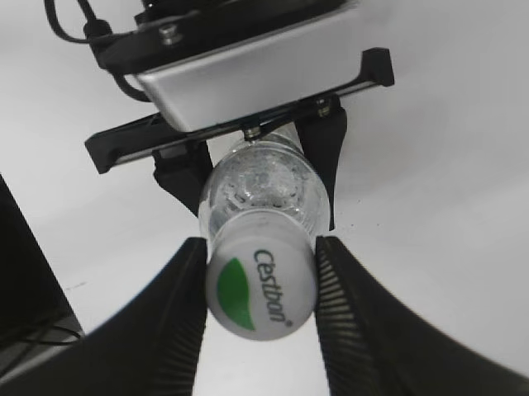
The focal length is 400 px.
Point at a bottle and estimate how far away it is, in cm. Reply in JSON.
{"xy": [276, 296], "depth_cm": 10.5}
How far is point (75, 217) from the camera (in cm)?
30.5
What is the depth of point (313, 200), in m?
0.168
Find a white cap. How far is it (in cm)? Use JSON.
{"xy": [261, 282], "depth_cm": 10.4}
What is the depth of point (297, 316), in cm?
10.6
